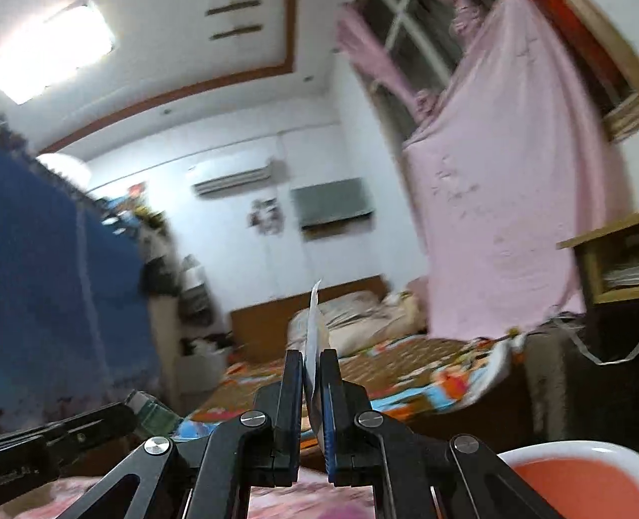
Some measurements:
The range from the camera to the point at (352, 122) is 9 ft.
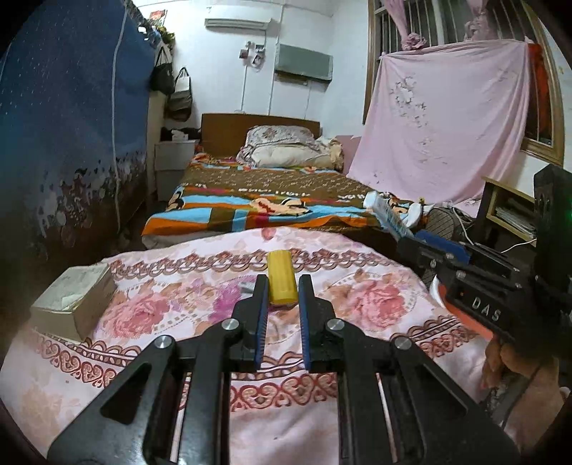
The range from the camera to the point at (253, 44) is 6 ft.
